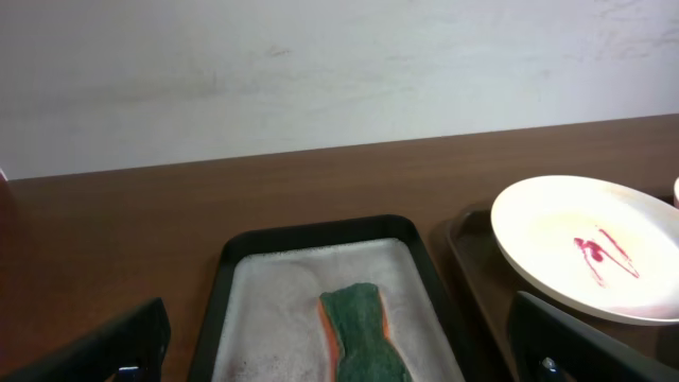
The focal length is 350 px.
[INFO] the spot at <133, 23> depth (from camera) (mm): 506
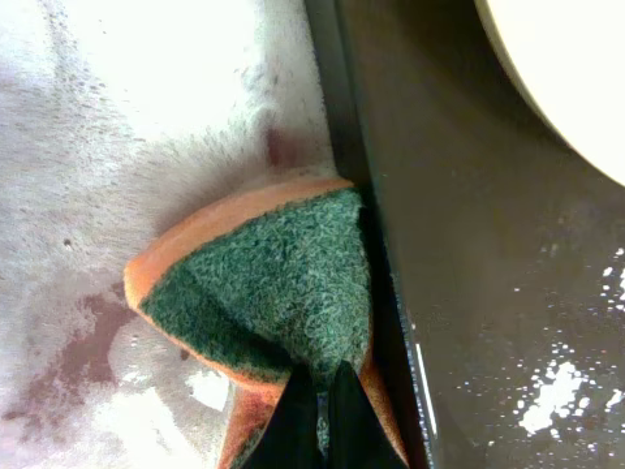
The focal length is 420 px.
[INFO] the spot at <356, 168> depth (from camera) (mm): 117
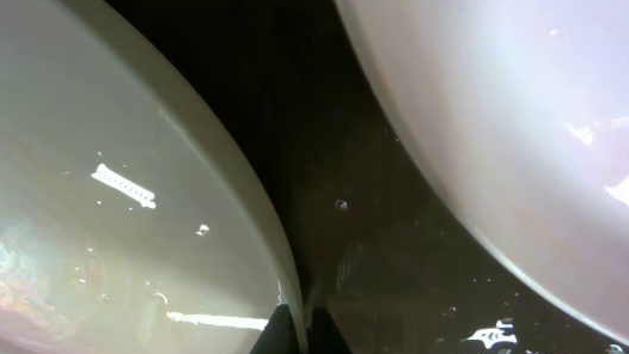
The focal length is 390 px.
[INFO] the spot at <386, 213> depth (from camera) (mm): 88
